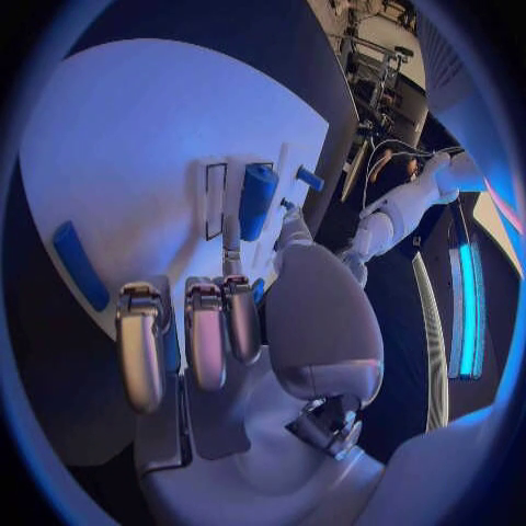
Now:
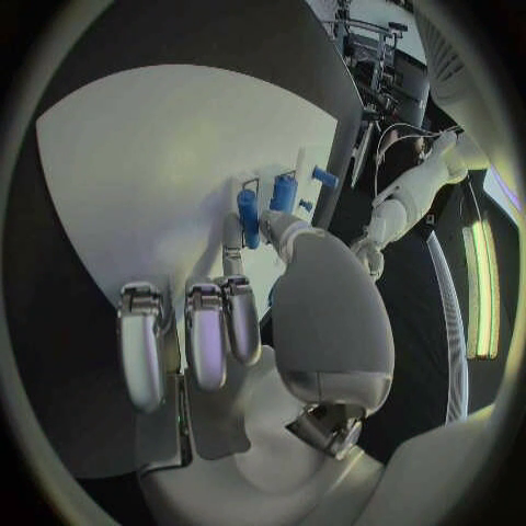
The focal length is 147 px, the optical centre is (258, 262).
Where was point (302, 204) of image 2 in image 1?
[284, 204]
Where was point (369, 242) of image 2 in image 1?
[354, 254]
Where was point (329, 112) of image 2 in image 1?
[321, 114]
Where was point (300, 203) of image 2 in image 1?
[282, 202]
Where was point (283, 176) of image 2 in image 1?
[257, 166]
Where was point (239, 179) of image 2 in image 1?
[203, 162]
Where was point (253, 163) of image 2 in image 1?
[225, 148]
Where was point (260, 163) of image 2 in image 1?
[233, 149]
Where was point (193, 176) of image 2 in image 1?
[150, 152]
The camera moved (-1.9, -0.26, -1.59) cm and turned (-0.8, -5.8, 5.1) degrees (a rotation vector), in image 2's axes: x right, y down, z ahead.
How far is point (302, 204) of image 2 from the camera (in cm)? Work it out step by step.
Match in image 1: (284, 204)
Lens distortion: too large to triangulate
Depth by eye ≈ 22.9 cm
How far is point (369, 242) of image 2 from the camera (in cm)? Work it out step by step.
Match in image 1: (354, 254)
Lens distortion: too large to triangulate
Depth by eye ≈ 34.0 cm
